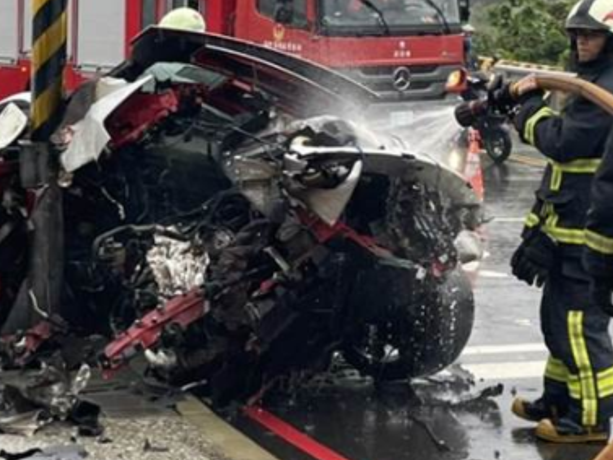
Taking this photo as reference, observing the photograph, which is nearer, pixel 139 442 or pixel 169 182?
pixel 139 442

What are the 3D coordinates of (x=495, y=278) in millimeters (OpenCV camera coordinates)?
(1298, 335, 12059)

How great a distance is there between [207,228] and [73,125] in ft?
3.98

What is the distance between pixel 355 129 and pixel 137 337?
1.36 m

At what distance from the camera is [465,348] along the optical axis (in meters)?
9.83

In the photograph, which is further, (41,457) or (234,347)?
(234,347)

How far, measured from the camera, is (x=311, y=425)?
8.12m

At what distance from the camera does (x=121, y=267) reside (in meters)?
8.53

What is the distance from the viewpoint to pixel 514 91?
24.6 feet

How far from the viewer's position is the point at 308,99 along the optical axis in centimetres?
837

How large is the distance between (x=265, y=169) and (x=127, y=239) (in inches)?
51.4

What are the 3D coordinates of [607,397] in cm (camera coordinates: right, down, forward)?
(135, 75, 789)

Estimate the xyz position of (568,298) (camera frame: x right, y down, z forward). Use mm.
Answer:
(1181, 308, 7914)

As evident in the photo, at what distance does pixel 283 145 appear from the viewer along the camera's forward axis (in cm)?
764

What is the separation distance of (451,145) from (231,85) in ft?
3.84

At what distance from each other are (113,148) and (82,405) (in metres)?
1.61

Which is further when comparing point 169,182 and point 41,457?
point 169,182

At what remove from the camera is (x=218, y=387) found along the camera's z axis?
8.30 metres

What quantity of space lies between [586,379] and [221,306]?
5.45 feet

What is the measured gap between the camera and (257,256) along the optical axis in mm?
7828

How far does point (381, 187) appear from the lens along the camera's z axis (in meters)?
7.95
